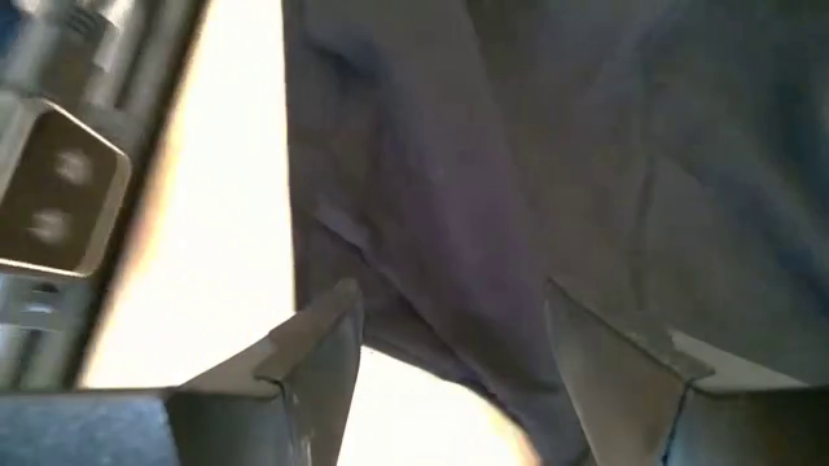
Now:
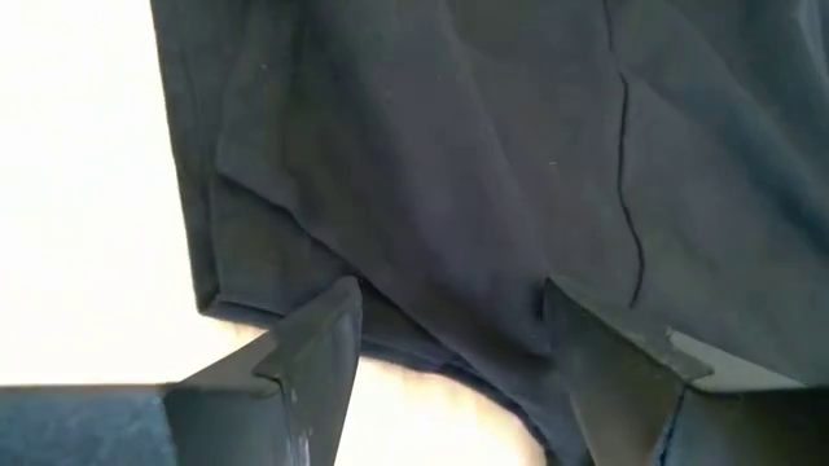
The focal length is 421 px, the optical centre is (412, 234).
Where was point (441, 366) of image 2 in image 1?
[460, 378]
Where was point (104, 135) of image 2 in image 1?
[241, 185]
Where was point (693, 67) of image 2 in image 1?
[724, 146]
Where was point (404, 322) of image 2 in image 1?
[433, 341]
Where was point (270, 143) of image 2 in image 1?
[349, 197]
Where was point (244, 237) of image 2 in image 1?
[324, 264]
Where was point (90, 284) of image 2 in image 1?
[224, 286]
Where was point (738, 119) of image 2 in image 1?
[766, 196]
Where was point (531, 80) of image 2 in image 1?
[563, 155]
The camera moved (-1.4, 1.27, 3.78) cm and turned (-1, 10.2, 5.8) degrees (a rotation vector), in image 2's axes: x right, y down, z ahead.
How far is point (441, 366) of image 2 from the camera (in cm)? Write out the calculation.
In image 1: (460, 378)
Lens distortion: small
Corrected for the turn = (460, 378) rotated by (1, -10.2, -5.8) degrees = (399, 367)
Shift in x = 399 − 441 = -42 px
Pixels from centre = 399 − 412 = -13 px
Depth = (focal length × move right − pixels from centre × move ahead) ÷ shift = (421 × (-1.4) − (-13) × 3.78) ÷ (-42) = (-589.4 − (-49.14)) ÷ (-42) = -540.26 ÷ (-42) = 12.9 cm
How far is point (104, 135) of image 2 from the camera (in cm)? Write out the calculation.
In image 1: (241, 185)
Lens distortion: small
Corrected for the turn = (241, 185) rotated by (1, -10.2, -5.8) degrees = (140, 196)
Shift in y = 196 − 135 = 61 px
Pixels from centre = 196 − 234 = -38 px
Depth = (focal length × move down − pixels from centre × move ahead) ÷ shift = (421 × 1.27 − (-38) × 3.78) ÷ 61 = (534.67 − (-143.64)) ÷ 61 = 678.31 ÷ 61 = 11.1 cm
